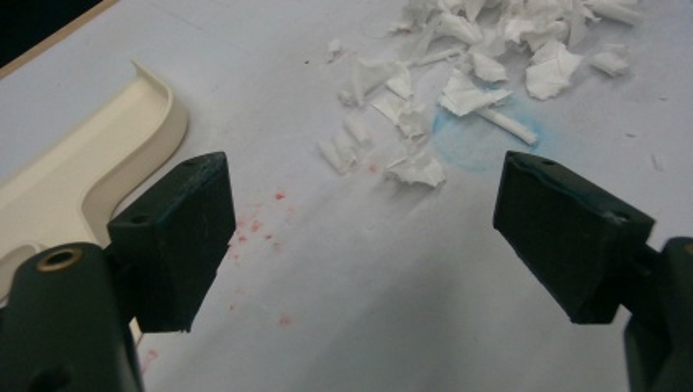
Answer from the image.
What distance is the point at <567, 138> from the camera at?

Approx. 5.7 inches.

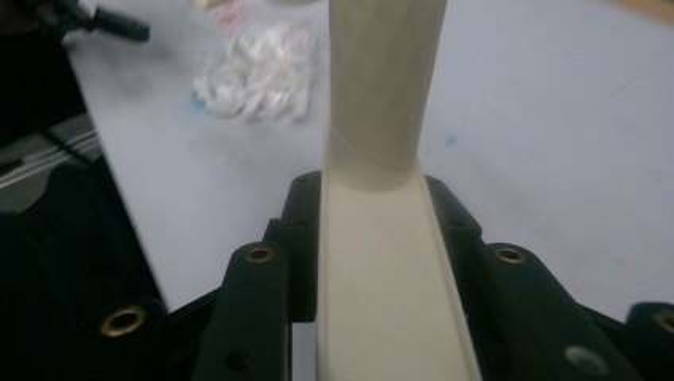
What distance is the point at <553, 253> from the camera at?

Approx. 8.3 inches.

